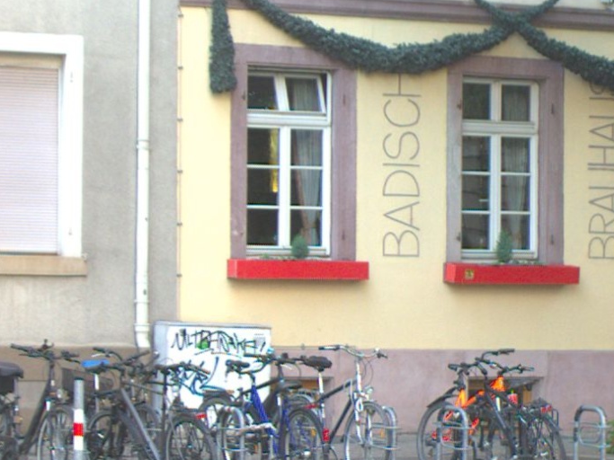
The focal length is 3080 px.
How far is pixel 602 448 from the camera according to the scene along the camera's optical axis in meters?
26.9

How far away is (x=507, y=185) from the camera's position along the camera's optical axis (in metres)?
38.4

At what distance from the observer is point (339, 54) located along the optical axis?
30.6m

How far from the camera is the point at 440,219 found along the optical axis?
31.2 meters

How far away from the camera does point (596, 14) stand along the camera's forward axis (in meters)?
32.0

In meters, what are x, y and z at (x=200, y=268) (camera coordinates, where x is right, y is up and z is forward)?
(-1.03, -0.37, 29.88)

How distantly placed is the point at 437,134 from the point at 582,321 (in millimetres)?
2546

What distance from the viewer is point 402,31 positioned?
30961 mm

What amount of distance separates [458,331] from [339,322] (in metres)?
1.36

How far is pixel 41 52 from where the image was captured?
29197mm

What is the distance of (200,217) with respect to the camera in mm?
29880

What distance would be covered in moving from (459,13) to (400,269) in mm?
2655

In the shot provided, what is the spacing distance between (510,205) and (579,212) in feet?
21.2

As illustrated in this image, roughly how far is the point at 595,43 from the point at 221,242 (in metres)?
4.76

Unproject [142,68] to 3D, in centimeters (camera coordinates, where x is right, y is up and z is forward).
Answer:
(-158, 154, 2964)

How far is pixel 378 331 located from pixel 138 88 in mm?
3518

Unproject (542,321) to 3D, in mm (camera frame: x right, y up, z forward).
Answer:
(2419, -927, 31681)

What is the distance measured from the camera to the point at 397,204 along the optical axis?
1218 inches
